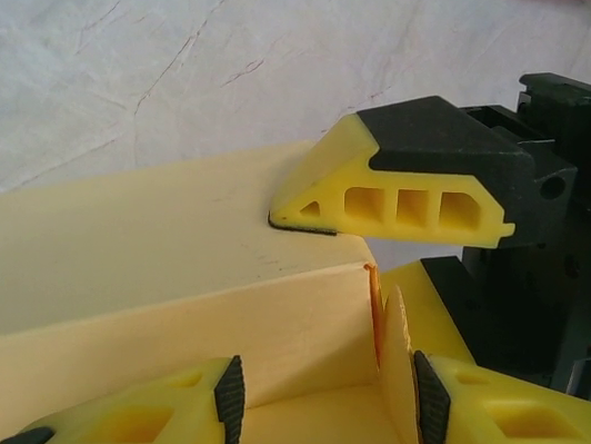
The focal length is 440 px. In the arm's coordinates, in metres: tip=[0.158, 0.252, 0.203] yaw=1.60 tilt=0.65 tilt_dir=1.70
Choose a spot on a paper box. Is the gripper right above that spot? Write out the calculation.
Paper box: at (136, 270)
Where the gripper would land: (277, 334)
Error right in the picture ≈ -0.024 m
Error up in the picture ≈ 0.013 m
Picture right, in the arm's axes = (cos(yaw), sin(yaw)) = (cos(1.60), sin(1.60)) = (-0.029, 1.000)
Picture up, in the arm's axes = (-sin(yaw), cos(yaw)) = (-1.000, -0.029)
Move = error right × picture right + error up × picture up = -0.024 × (-0.029, 1.000) + 0.013 × (-1.000, -0.029) = (-0.012, -0.024) m
Target = tip + move = (0.158, 0.252) + (-0.012, -0.024) = (0.146, 0.228) m
Distance to move = √((-0.012)² + (-0.024)²) = 0.027 m
Lined up (within 0.02 m)? 0.027 ≥ 0.02, so no
